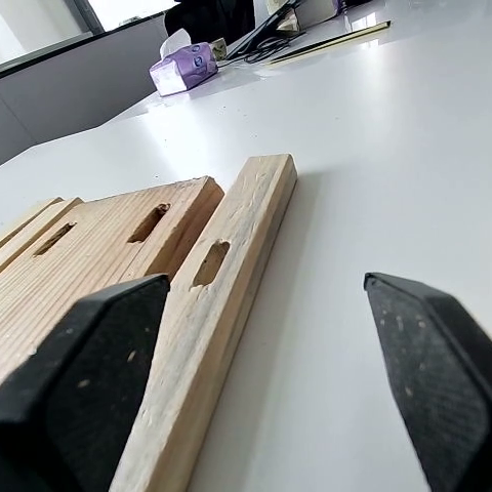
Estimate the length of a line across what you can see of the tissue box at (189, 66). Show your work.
Real size ≈ 14.1 cm
Edge pixels: (155, 83), (212, 55)
Apparent size = sqrt((212 - 155)^2 + (83 - 55)^2) = 64 px
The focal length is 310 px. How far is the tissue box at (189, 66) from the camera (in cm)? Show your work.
Distance from the camera = focal length * real size / apparent size = 310 * 14.1 / 64 = 68.3 cm
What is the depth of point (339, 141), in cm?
24.4
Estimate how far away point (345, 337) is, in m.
0.120
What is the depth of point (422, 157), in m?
0.191
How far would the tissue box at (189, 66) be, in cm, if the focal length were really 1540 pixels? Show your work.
Distance from the camera = focal length * real size / apparent size = 1540 * 14.1 / 64 = 339.3 cm
